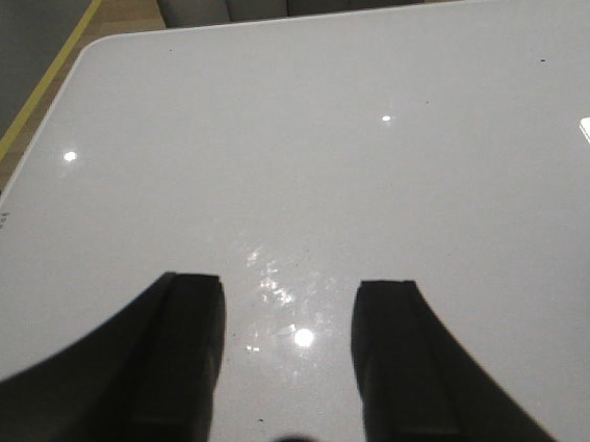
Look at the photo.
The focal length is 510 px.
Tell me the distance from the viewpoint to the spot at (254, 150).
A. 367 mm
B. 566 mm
B
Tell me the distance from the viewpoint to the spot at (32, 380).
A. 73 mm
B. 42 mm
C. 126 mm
A
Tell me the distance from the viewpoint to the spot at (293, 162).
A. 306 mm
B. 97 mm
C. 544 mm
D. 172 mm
C
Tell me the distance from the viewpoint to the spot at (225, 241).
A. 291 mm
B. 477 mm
B
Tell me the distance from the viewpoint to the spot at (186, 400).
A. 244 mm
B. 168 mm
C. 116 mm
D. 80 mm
D
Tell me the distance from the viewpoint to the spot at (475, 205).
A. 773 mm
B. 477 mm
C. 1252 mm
B
